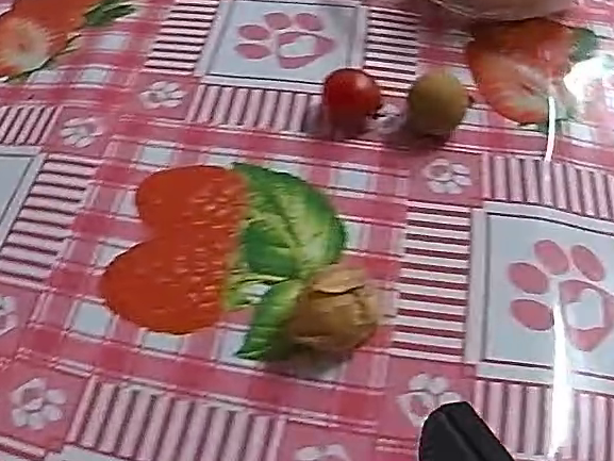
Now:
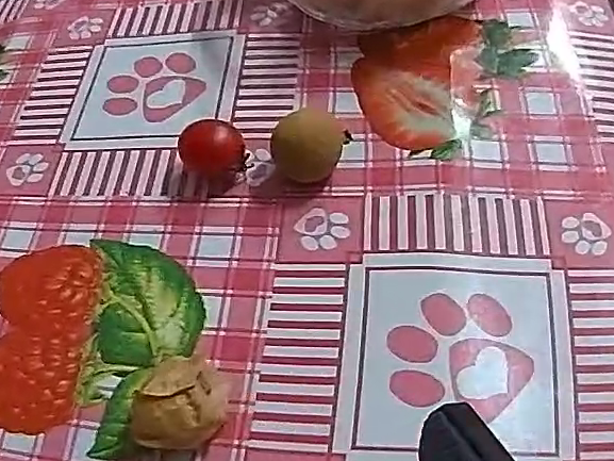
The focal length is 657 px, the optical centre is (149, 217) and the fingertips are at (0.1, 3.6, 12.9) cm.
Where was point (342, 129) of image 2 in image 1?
[465, 95]
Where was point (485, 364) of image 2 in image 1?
[586, 302]
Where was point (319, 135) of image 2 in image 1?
[452, 95]
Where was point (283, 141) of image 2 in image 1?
[422, 96]
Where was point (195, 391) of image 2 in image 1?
[360, 292]
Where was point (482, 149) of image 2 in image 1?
[576, 130]
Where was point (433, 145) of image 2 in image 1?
[537, 120]
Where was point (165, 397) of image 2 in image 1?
[335, 294]
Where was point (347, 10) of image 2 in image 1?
out of view
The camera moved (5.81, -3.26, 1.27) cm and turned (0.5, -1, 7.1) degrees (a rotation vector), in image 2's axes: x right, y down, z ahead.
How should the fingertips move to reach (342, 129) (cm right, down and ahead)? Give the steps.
Match in image 1: (465, 95)
Lens distortion: too large to triangulate
Estimated depth ≈ 22.7 cm
Right of the camera ≈ 6.9 cm
Down from the camera ≈ -3.2 cm
From the fingertips = (right, down, depth) − fingertips = (6.9, -3.2, 22.7) − (0.1, 3.6, 12.9) = (6.8, -6.8, 9.8) cm
Between the fingers? no
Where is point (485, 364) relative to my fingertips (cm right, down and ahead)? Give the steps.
Match in image 1: (586, 302)
Lens distortion: too large to triangulate
Estimated depth ≈ 17.9 cm
Right of the camera ≈ 10.3 cm
Down from the camera ≈ 4.5 cm
From the fingertips = (right, down, depth) − fingertips = (10.3, 4.5, 17.9) − (0.1, 3.6, 12.9) = (10.2, 0.9, 5.0) cm
Between the fingers? no
